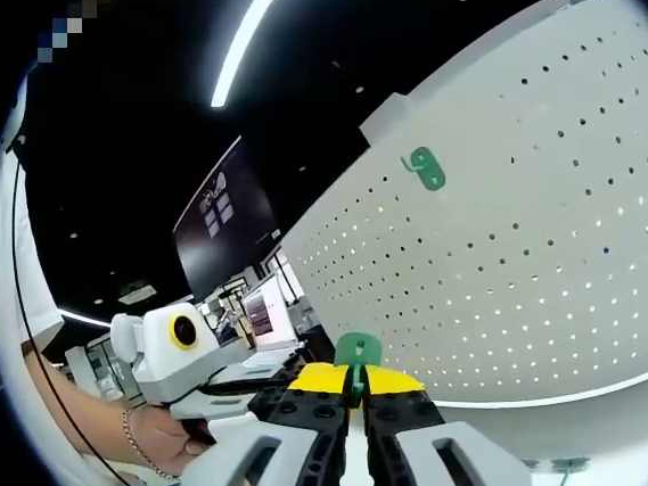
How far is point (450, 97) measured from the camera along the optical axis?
0.550 feet

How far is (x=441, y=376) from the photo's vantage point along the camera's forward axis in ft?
0.883

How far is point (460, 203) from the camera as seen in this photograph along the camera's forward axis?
0.646 feet

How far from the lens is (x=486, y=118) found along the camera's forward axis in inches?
5.92

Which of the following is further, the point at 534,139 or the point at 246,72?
the point at 246,72

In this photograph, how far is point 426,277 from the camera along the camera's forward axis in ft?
0.822

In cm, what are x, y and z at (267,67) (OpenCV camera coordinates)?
(-60.6, -170.1, 184.7)

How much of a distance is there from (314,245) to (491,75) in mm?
342

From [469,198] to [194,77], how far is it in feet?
7.781

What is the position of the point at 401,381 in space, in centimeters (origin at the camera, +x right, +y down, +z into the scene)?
(3.1, 5.9, 8.6)

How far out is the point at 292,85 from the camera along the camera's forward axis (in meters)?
2.153

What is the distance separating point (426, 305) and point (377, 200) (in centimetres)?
13.8

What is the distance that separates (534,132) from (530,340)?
0.202 meters

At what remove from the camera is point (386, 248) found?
283mm

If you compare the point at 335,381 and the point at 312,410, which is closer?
the point at 312,410

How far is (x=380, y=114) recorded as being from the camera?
8.734 feet

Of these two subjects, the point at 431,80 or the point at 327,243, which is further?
the point at 431,80
